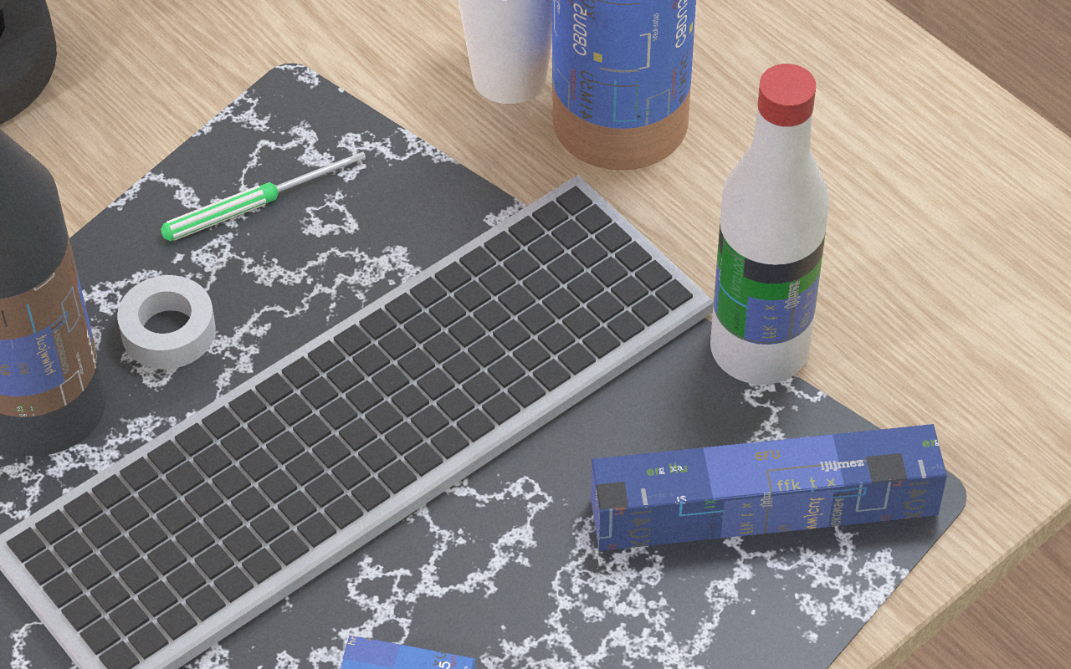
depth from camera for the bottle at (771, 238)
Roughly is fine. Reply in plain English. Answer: The distance from the camera to the bottle at (771, 238) comes out to 1.4 m.
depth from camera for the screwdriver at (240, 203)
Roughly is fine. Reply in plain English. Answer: The distance from the camera to the screwdriver at (240, 203) comes out to 1.6 m.
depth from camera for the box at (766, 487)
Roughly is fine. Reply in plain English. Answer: The distance from the camera to the box at (766, 487) comes out to 1.4 m.
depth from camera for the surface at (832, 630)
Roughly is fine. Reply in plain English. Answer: The distance from the camera to the surface at (832, 630) comes out to 1.4 m.
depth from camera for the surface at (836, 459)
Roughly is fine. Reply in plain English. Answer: The distance from the camera to the surface at (836, 459) comes out to 1.4 m.
